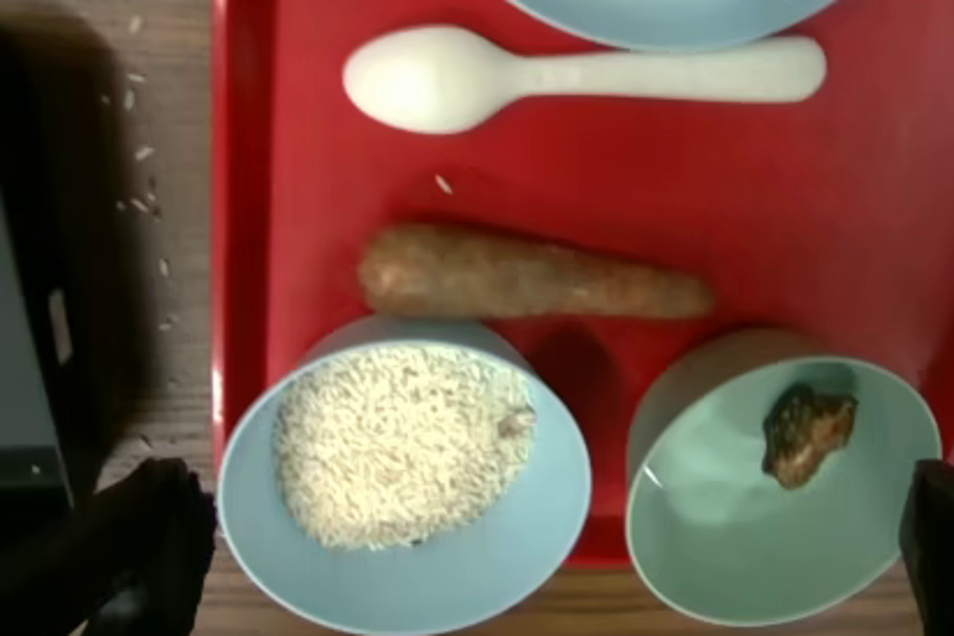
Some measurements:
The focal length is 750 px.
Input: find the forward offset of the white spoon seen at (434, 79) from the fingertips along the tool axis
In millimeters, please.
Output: approximately 162 mm
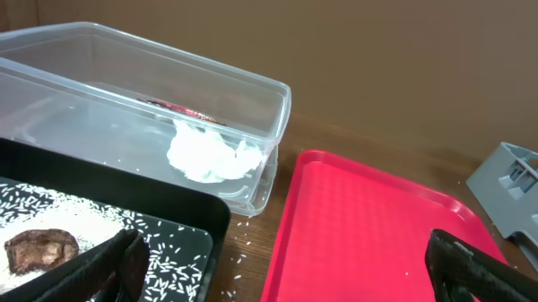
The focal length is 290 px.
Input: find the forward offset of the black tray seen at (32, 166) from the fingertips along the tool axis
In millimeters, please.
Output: approximately 164 mm
